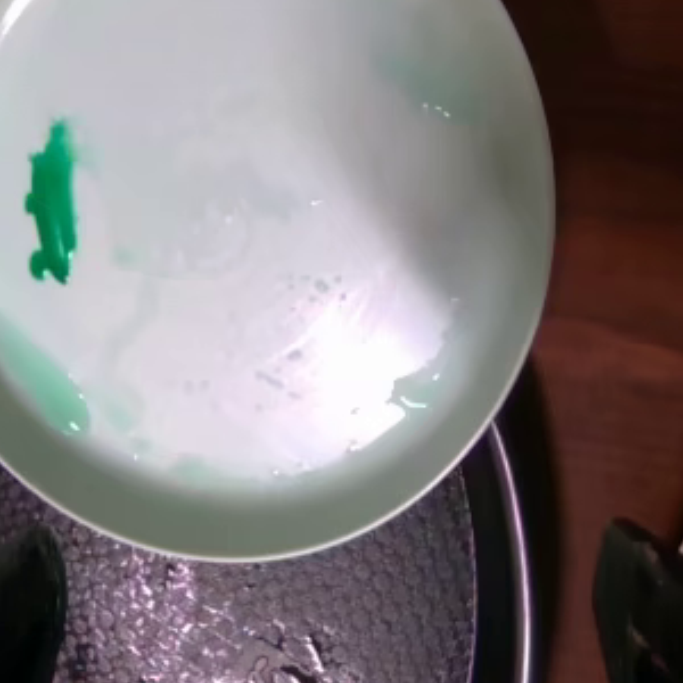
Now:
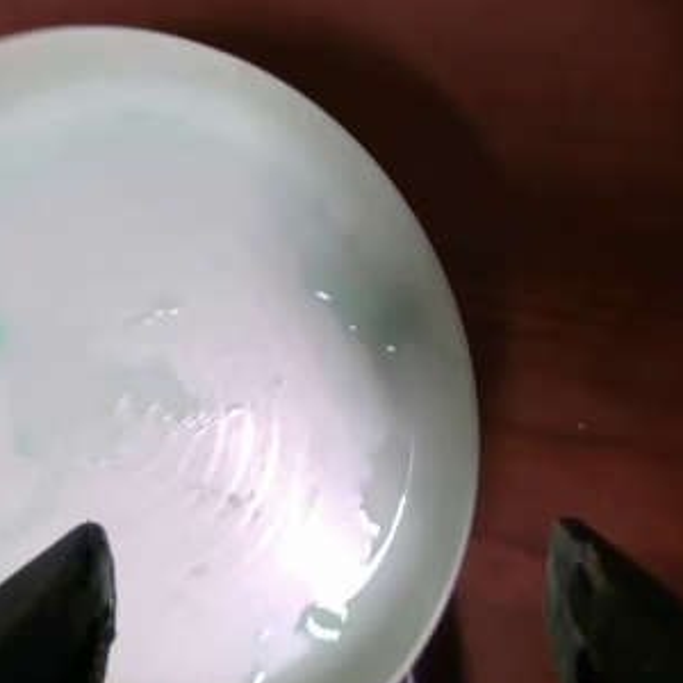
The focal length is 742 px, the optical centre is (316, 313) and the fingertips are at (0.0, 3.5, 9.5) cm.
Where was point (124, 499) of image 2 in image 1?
[219, 298]
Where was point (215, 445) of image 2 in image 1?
[299, 238]
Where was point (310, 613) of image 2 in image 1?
[401, 386]
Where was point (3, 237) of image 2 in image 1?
[85, 59]
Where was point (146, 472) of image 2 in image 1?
[237, 270]
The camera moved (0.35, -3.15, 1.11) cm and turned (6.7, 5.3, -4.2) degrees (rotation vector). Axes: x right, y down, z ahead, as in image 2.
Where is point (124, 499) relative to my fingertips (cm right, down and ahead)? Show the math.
Same point in image 1: (219, 298)
Lens distortion: small
With the camera's turn undone = (219, 298) rotated by (-6.7, -5.3, 4.2) degrees = (146, 376)
Parallax in y = 376 − 499 = -123 px
Pixels from centre = 376 − 313 = 63 px
Depth = (focal length × move down − pixels from centre × move ahead) ÷ parallax = (742 × (-3.15) − 63 × 1.11) ÷ (-123) = (-2337.3 − 69.93) ÷ (-123) = -2407.23 ÷ (-123) = 19.6 cm
Right of the camera = (x − centre x) × depth ÷ focal length = (124 − 316) × 19.6 ÷ 742 = -5.1 cm
Down from the camera = (y − centre y) × depth ÷ focal length = (499 − 313) × 19.6 ÷ 742 = 4.9 cm
From the fingertips = (right, down, depth) − fingertips = (-5.1, 4.9, 19.6) − (0.0, 3.5, 9.5) = (-5.1, 1.4, 10.1) cm
Is that point where the fingertips would close? no
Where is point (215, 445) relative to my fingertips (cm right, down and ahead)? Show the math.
Same point in image 1: (299, 238)
Lens distortion: small
With the camera's turn undone = (299, 238) rotated by (-6.7, -5.3, 4.2) degrees = (233, 321)
Parallax in y = 321 − 445 = -124 px
Pixels from centre = 321 − 313 = 8 px
Depth = (focal length × move down − pixels from centre × move ahead) ÷ parallax = (742 × (-3.15) − 8 × 1.11) ÷ (-124) = (-2337.3 − 8.88) ÷ (-124) = -2346.18 ÷ (-124) = 18.9 cm
Right of the camera = (x − centre x) × depth ÷ focal length = (215 − 316) × 18.9 ÷ 742 = -2.6 cm
Down from the camera = (y − centre y) × depth ÷ focal length = (445 − 313) × 18.9 ÷ 742 = 3.4 cm
From the fingertips = (right, down, depth) − fingertips = (-2.6, 3.4, 18.9) − (0.0, 3.5, 9.5) = (-2.6, -0.1, 9.4) cm
Is that point where the fingertips would close? no
